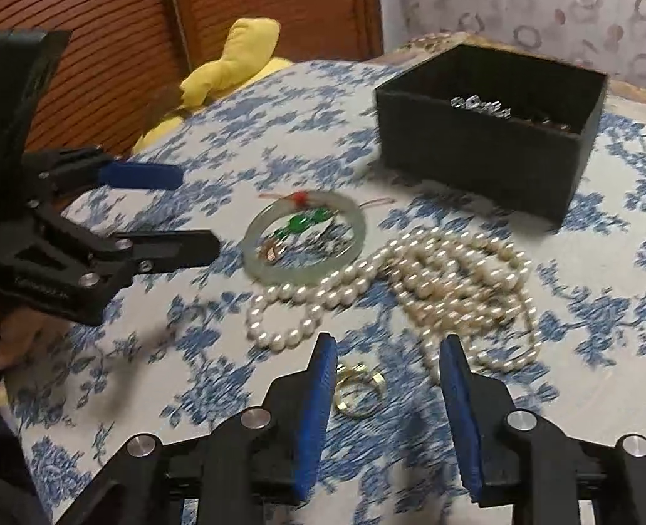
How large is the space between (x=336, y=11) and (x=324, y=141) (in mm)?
1102

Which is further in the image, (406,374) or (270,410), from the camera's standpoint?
(406,374)

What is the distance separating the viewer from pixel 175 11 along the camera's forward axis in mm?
730

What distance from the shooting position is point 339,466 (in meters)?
0.13

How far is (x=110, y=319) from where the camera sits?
0.21 meters

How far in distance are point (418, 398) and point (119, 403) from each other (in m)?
0.15

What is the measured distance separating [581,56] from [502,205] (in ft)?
6.59

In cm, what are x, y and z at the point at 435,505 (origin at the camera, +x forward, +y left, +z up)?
(11.2, -3.5, -8.6)

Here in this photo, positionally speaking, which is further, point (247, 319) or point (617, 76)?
point (617, 76)

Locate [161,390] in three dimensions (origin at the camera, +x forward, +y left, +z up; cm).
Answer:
(16.9, 8.0, -6.1)

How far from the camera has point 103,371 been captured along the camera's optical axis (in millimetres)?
184

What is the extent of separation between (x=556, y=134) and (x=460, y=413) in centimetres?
14.5

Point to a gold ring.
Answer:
(359, 392)

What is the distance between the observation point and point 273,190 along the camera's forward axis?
10.36 inches

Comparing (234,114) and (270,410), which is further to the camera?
(234,114)

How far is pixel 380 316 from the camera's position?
174 millimetres

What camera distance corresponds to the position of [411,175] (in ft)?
0.80

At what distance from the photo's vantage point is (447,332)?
156 mm
